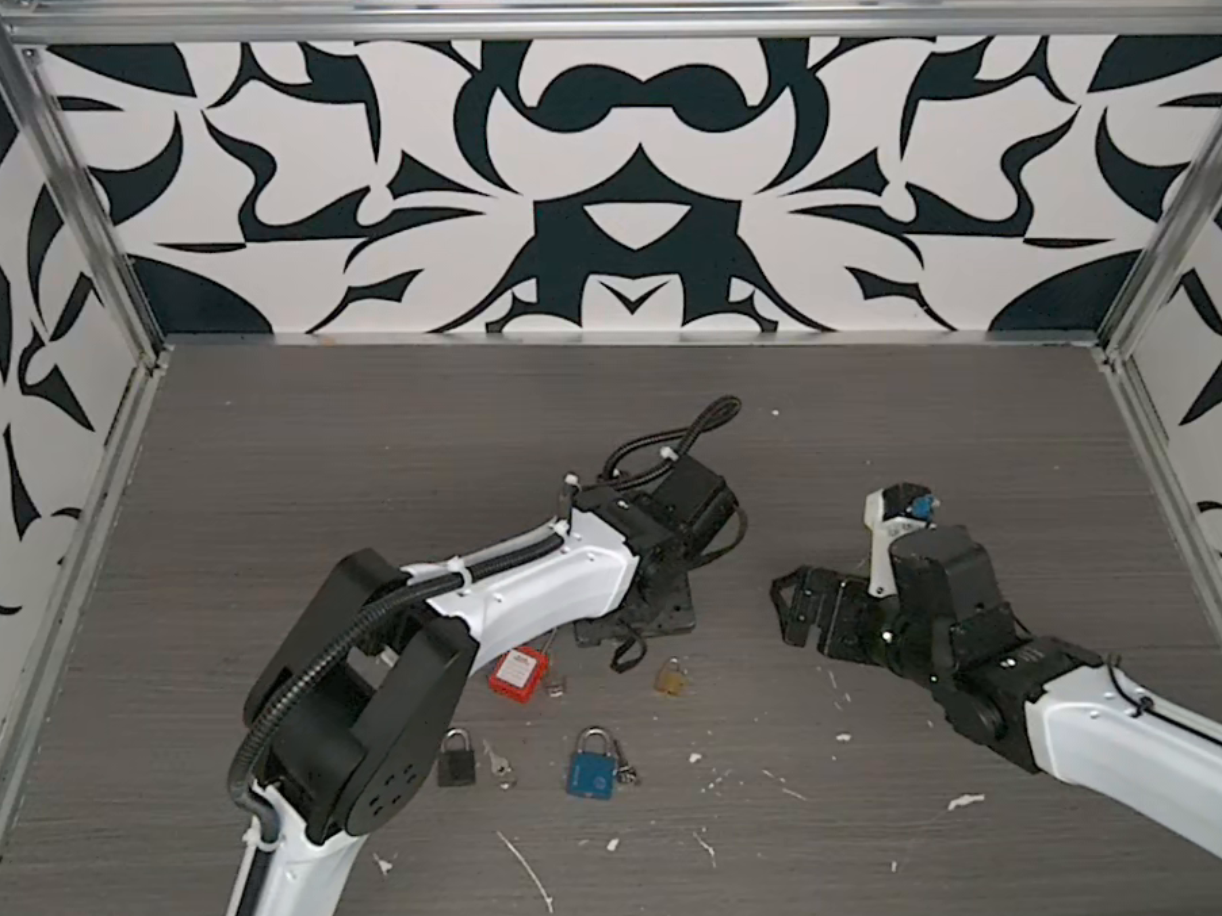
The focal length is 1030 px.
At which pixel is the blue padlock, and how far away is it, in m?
(593, 769), 0.905 m
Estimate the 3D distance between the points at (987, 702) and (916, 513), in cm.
19.1
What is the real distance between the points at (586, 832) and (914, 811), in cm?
28.3
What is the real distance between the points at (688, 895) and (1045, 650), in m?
0.363
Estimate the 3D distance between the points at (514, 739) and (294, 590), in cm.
42.1
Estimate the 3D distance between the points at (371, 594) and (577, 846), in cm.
40.0
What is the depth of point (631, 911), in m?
0.834
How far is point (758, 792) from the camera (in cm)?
89.6
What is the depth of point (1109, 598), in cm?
102.1
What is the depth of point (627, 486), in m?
0.796
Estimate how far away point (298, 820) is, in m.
0.557
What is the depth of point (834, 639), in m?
0.805
